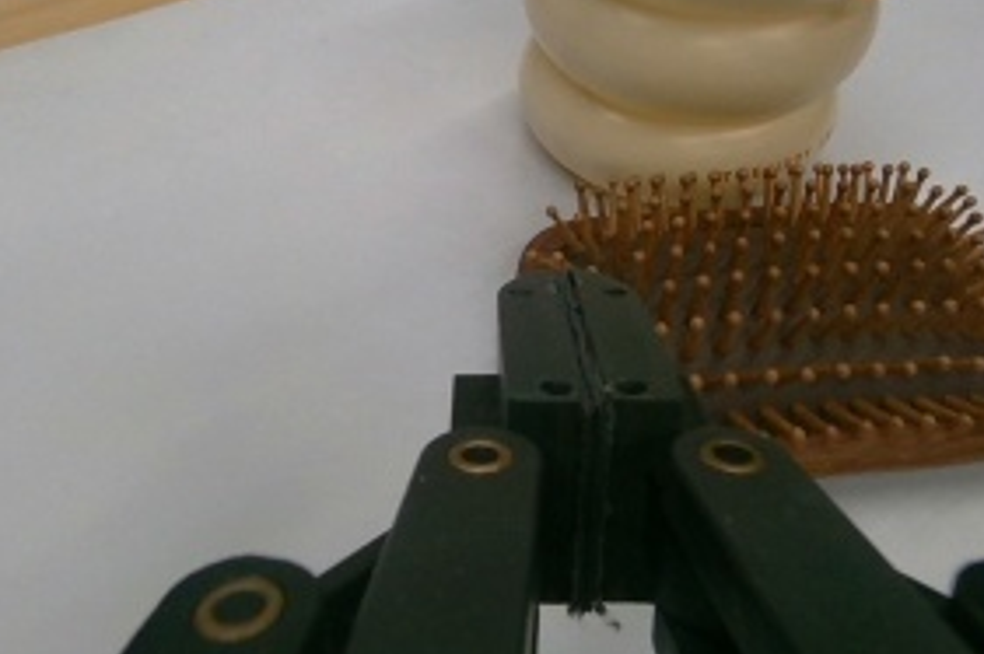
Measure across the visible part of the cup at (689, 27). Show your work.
Actual span ~ 9.5 cm
Opposite edges: (530, 27), (877, 27)
Span in pixels = 877 - 530 = 347 px
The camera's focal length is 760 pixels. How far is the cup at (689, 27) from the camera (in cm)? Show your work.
Depth = focal length * actual span / span in pixels = 760 * 9.5 / 347 = 20.8 cm
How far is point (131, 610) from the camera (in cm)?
15.9
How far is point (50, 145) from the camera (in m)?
0.258
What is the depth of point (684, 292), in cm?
18.8
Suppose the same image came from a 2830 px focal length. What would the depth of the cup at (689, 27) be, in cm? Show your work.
Depth = focal length * actual span / span in pixels = 2830 * 9.5 / 347 = 77.5 cm
